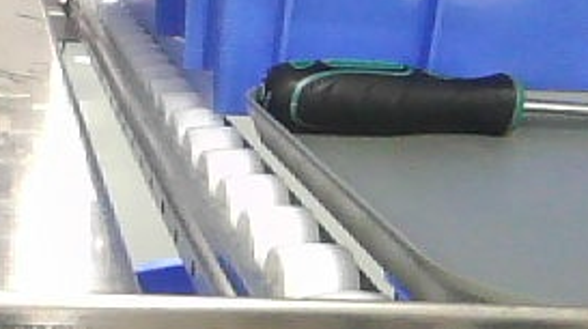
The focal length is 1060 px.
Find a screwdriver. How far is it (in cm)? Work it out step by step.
Position in the image: (313, 95)
Edges: (487, 76), (487, 134)
Apparent size = 134 − 76 = 58 px
Real size ≈ 2.4 cm
Depth = focal length × real size ÷ apparent size = 1060 × 2.4 ÷ 58 = 43.9 cm
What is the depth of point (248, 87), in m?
0.45
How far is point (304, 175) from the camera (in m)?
0.37
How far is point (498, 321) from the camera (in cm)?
20.0
